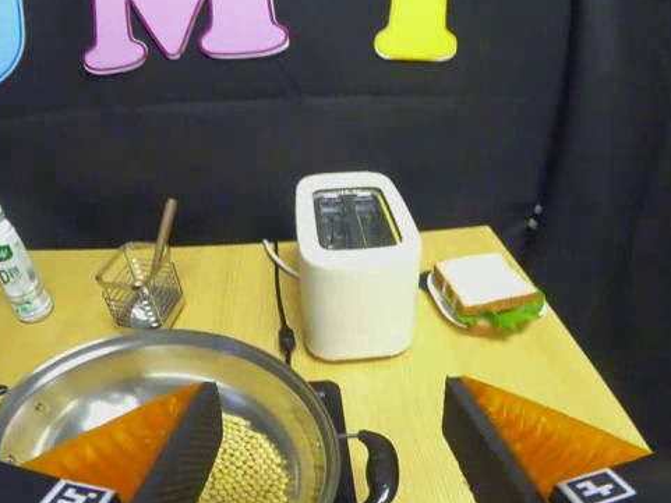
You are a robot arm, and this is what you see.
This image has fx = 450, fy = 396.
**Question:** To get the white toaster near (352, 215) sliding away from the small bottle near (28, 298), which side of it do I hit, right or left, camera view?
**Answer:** Left.

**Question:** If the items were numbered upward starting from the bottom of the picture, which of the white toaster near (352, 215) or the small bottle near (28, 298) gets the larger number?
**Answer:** The white toaster.

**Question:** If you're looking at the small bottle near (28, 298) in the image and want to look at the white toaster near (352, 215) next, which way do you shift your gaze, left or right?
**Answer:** Right.

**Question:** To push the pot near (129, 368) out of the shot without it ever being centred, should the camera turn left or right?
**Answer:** Right.

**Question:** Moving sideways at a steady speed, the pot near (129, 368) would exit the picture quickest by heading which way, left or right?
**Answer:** Left.

